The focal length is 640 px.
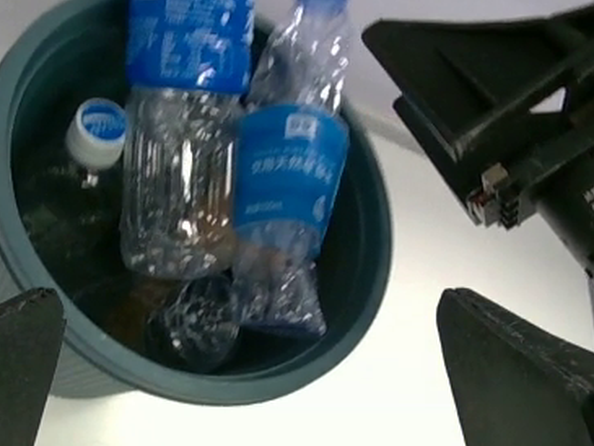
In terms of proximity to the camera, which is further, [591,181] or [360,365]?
[360,365]

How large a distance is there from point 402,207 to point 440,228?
0.211ft

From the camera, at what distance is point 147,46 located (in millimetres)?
309

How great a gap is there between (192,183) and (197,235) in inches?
1.06

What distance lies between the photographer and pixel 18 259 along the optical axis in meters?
0.259

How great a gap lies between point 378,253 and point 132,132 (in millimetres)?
156

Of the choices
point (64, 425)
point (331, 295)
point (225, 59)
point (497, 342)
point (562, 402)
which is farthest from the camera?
point (64, 425)

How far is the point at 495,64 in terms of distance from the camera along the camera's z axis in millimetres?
266

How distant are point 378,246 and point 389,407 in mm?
334

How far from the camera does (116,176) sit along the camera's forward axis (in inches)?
14.16

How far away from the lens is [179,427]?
1.720ft

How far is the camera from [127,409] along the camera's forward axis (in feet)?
1.657

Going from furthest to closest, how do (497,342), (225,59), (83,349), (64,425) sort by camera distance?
(64,425) > (225,59) > (83,349) > (497,342)

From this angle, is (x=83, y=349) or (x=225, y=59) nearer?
(x=83, y=349)

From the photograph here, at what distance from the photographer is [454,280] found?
0.795 meters

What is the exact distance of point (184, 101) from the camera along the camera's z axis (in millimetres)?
315

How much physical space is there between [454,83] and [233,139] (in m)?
0.120

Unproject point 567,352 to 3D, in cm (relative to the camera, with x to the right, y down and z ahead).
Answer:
(4.3, 2.1, 10.2)

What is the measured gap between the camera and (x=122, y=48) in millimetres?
365

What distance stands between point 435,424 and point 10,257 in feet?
1.781

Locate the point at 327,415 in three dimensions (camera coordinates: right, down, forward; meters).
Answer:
(0.029, 0.186, 0.612)

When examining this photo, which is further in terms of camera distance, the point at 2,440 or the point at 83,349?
the point at 83,349

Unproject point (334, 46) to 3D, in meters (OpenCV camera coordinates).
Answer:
(0.021, -0.101, 0.366)
